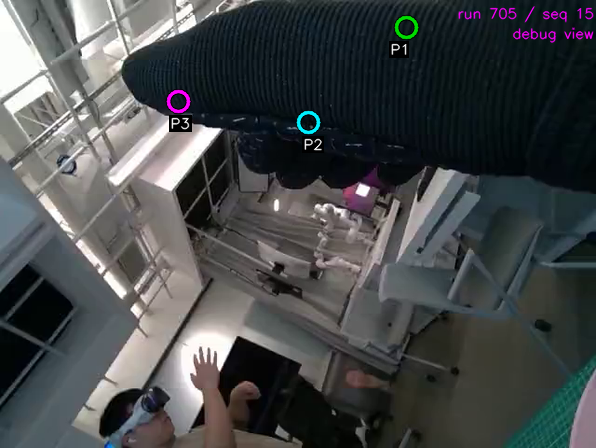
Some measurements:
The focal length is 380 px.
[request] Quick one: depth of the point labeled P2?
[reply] 7.5 cm
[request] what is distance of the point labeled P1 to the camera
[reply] 6.3 cm
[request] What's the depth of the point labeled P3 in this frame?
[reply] 8.5 cm
